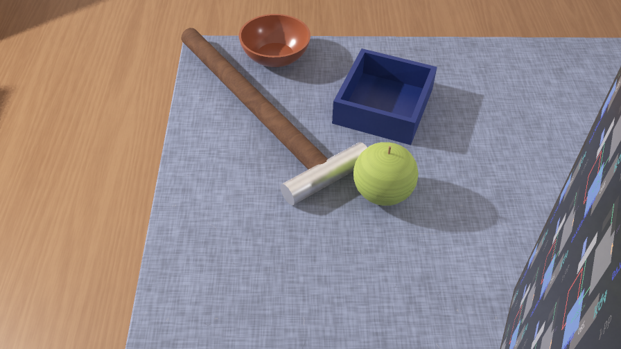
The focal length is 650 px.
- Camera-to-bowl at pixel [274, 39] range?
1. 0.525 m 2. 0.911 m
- 2
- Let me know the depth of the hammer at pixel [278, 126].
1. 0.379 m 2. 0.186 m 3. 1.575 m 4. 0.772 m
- 4
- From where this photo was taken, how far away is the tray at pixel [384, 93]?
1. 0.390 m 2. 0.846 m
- 2
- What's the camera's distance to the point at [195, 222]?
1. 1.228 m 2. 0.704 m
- 2
